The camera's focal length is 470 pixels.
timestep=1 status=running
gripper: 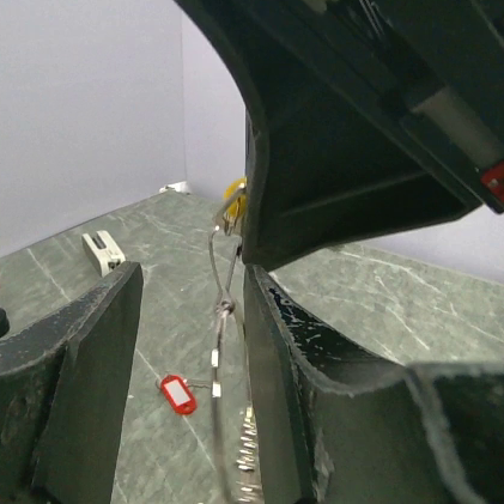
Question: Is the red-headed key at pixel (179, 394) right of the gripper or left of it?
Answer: Horizontally, the red-headed key at pixel (179, 394) is offset from the gripper to the left.

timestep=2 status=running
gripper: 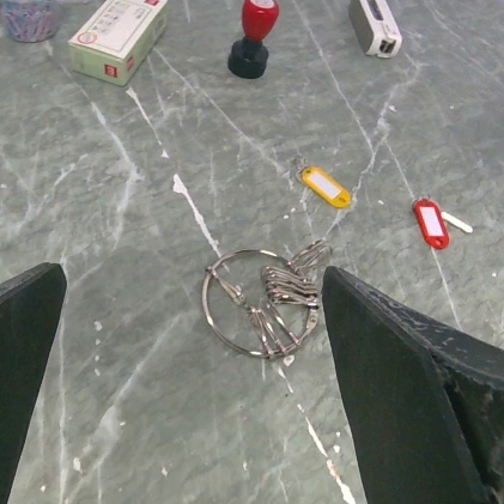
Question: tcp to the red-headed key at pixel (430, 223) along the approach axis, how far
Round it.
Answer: Along the tool axis, the red-headed key at pixel (430, 223) sits beyond the tool tip by 18 centimetres.

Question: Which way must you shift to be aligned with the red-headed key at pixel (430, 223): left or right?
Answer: To center on the red-headed key at pixel (430, 223), the arm must translate right.

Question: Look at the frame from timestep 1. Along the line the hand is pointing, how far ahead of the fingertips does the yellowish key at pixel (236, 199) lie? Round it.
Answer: The remaining forward travel before the fingers are even with the yellowish key at pixel (236, 199) is 2 centimetres.

